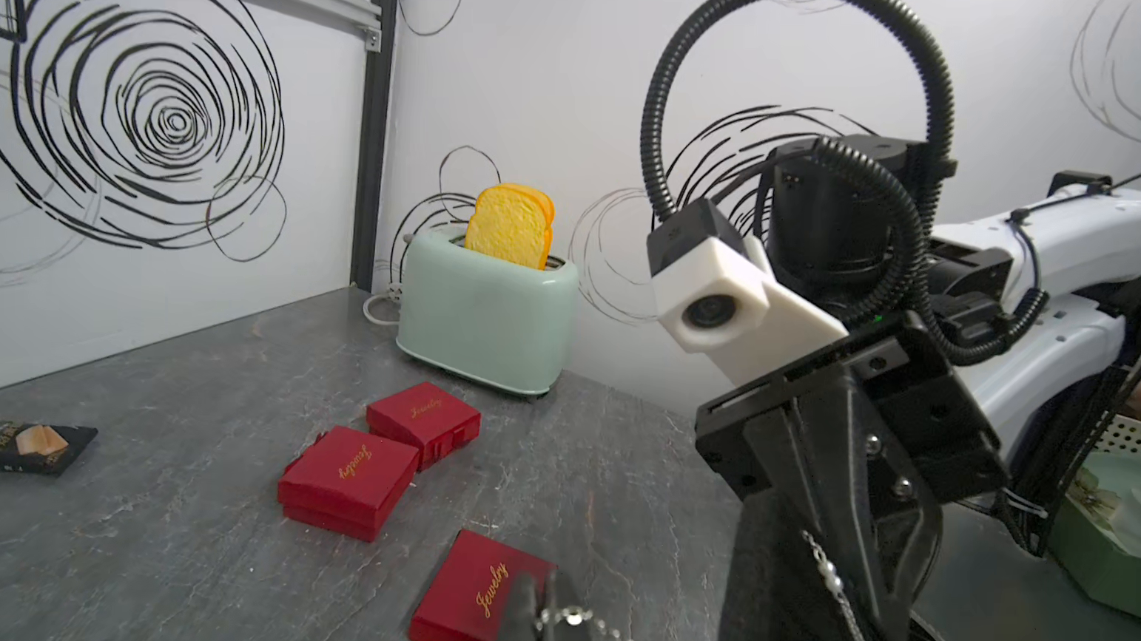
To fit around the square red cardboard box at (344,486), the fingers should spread 3.7 inches.
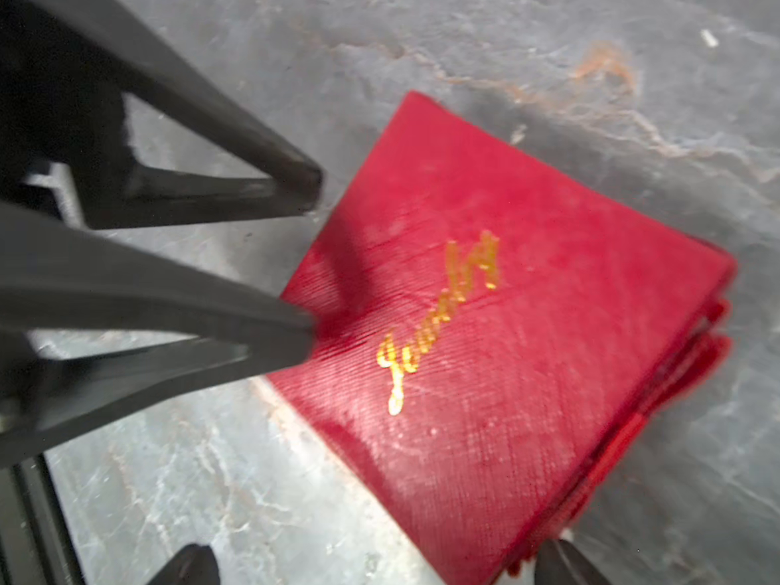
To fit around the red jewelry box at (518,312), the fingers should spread 3.5 inches.
